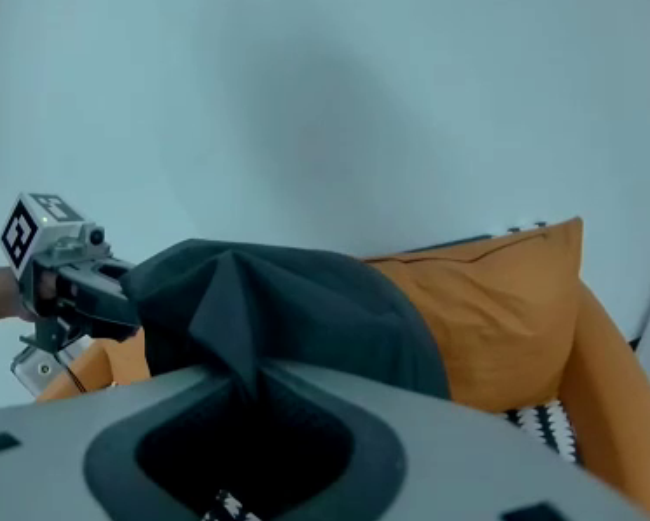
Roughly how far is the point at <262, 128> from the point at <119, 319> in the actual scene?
roughly 498 millimeters
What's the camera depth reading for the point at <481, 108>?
It's roughly 446 millimeters from the lens.
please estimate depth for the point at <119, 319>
The point at <119, 319> sits about 183 millimeters away.
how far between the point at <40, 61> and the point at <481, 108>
Best guess: 1360 millimeters.
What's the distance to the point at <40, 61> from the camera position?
That's 418 millimeters.
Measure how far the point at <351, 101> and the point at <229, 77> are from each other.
Roughly 275 millimeters.
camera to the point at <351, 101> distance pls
It's about 481 millimeters away.
